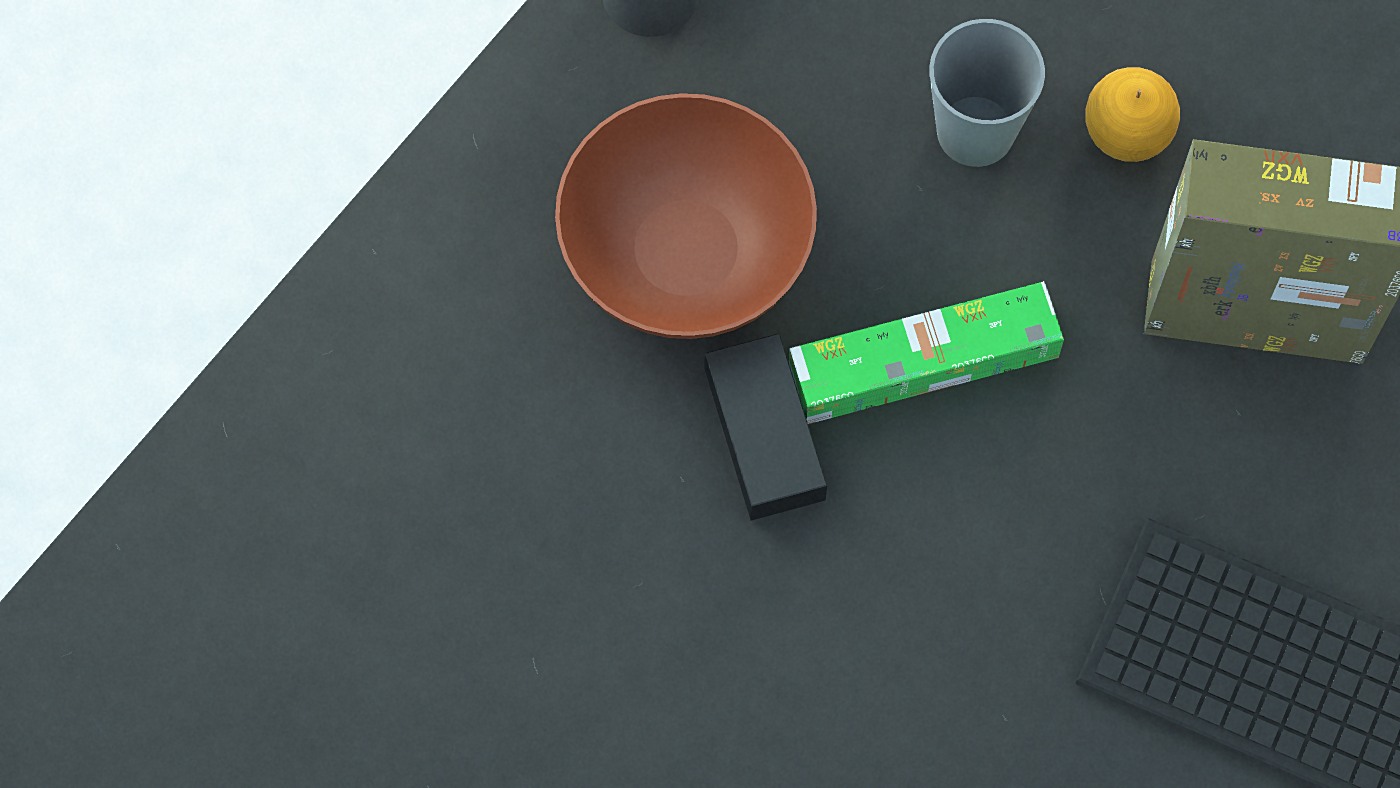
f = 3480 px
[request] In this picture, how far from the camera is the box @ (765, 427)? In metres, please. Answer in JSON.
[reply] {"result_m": 2.44}
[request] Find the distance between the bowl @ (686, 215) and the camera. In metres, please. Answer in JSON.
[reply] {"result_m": 2.53}
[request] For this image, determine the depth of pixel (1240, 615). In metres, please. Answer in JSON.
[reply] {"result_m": 2.42}
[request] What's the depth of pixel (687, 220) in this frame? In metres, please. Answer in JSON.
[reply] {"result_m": 2.53}
